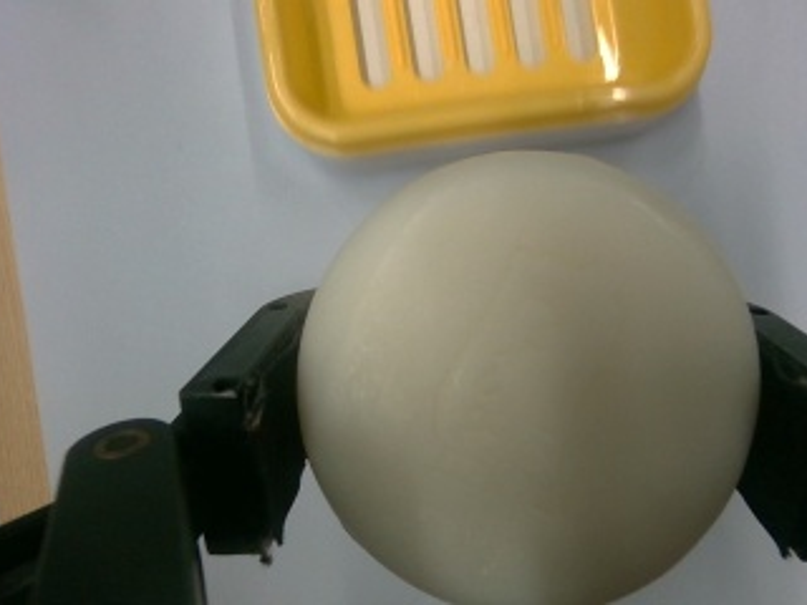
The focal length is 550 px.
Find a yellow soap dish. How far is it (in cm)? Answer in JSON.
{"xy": [475, 76], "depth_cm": 18.3}
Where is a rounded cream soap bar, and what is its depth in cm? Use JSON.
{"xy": [525, 389], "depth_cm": 6.0}
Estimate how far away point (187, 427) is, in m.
0.061
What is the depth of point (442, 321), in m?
0.062
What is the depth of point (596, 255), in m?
0.061
